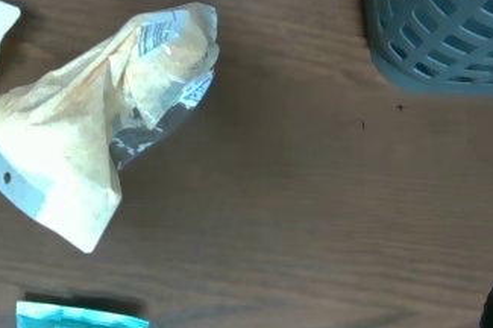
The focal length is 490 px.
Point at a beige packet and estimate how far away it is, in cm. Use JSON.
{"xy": [72, 123], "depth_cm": 31.6}
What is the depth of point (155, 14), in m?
0.370
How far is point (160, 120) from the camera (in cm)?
37.9
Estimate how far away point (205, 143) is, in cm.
38.4
